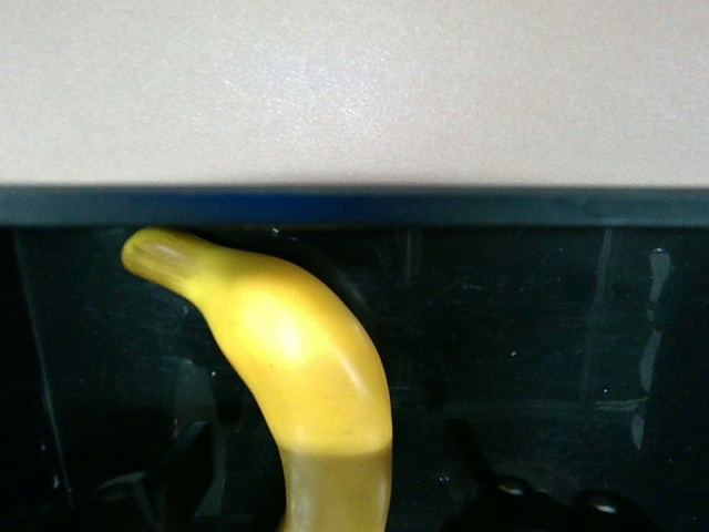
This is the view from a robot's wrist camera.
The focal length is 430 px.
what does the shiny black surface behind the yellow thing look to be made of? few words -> Glossy black plastic, by the look of it
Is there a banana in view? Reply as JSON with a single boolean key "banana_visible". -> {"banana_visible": true}
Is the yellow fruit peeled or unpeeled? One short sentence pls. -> It is unpeeled.
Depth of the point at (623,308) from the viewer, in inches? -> 5.9
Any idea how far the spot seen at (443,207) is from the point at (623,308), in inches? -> 2.9
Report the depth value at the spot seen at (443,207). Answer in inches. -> 5.4
